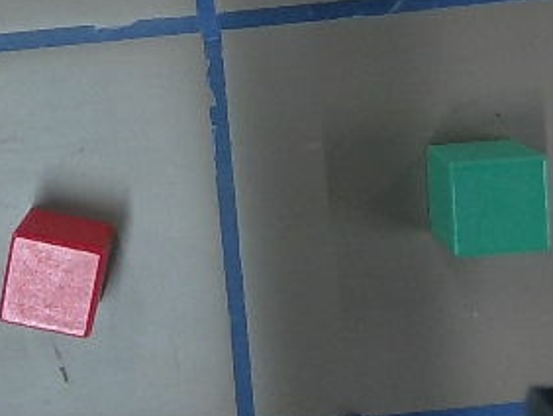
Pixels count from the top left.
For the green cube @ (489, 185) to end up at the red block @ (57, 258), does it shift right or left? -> left
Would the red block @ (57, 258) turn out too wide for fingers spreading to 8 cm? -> no
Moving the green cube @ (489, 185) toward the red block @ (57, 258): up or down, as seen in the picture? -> down
